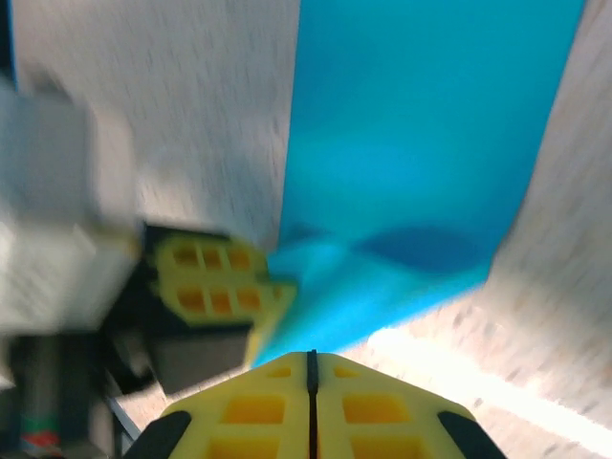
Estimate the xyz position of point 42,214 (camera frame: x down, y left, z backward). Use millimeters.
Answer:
(-4, 50, -70)

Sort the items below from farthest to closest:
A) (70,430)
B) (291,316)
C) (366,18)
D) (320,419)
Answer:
(291,316)
(366,18)
(70,430)
(320,419)

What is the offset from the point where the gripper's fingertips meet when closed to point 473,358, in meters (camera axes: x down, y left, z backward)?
(0.007, -0.054, -0.030)

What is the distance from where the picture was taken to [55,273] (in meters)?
0.085

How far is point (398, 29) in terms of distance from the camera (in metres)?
0.130

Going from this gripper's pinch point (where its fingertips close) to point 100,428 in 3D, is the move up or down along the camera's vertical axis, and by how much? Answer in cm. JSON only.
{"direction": "down", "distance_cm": 2.2}

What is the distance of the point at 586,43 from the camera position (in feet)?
0.316

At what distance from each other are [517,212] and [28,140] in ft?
0.402

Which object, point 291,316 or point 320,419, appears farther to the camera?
point 291,316

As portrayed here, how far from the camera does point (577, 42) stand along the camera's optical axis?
0.098 metres

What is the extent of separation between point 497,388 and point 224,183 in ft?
0.519

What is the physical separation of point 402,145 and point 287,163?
0.058 metres

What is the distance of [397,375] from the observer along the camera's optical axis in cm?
14.3

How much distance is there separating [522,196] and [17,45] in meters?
0.624

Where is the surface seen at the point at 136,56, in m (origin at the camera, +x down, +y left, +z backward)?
(-0.126, 0.122, -0.264)

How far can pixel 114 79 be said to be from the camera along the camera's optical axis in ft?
0.960

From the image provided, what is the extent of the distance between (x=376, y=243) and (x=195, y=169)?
13.0 centimetres

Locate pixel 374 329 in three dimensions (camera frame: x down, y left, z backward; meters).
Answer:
(0.036, -0.025, -0.141)

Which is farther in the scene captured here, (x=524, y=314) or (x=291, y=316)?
(x=291, y=316)

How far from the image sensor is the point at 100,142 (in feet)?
0.262

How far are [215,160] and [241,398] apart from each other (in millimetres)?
163

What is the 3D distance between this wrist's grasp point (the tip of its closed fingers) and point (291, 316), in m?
0.068

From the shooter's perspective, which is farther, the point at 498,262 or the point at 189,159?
the point at 189,159

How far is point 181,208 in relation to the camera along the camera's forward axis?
239 millimetres

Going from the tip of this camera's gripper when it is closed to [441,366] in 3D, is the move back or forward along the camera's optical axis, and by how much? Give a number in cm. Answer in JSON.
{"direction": "forward", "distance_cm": 3.8}

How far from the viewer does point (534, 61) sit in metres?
0.104

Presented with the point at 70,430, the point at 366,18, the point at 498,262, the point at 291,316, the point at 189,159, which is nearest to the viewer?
the point at 70,430
